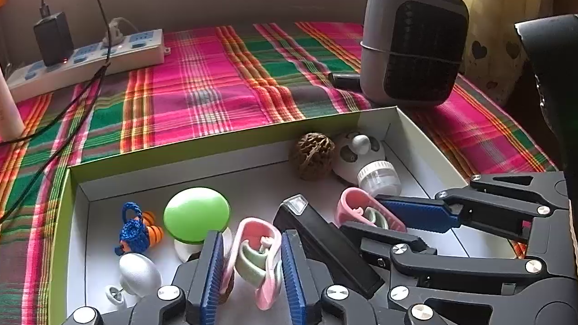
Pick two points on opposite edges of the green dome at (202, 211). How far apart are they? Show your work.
True size ≈ 3.4 cm
Endpoints: (167, 231), (225, 198)
Size in pixels = sqrt((225 - 167)^2 + (231 - 198)^2) = 67 px
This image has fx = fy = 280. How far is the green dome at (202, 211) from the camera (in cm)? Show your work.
Distance from the camera = focal length * true size / size in pixels = 280 * 3.4 / 67 = 14.2 cm
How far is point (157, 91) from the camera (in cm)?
27.5
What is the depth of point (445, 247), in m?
0.148
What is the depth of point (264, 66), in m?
0.315
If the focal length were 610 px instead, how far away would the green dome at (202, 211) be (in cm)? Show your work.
Distance from the camera = focal length * true size / size in pixels = 610 * 3.4 / 67 = 31.0 cm
